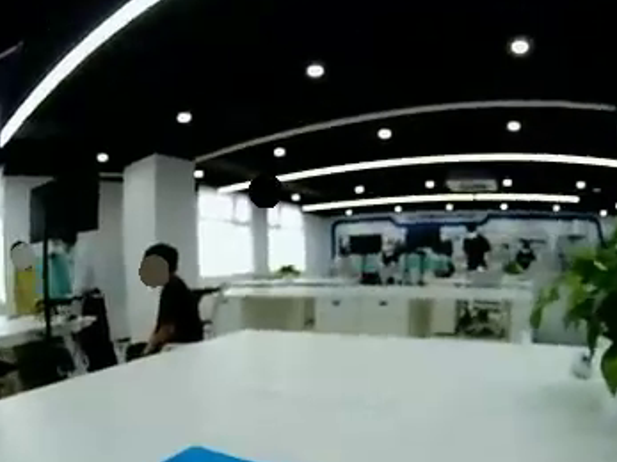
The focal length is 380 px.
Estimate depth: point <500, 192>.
4.7 m
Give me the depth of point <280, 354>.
1.0 m
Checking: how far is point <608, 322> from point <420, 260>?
4.3 m
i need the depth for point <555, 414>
0.5 m
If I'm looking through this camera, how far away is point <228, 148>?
4.4 m
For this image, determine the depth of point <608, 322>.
0.4 m
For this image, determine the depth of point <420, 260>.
4.6 m
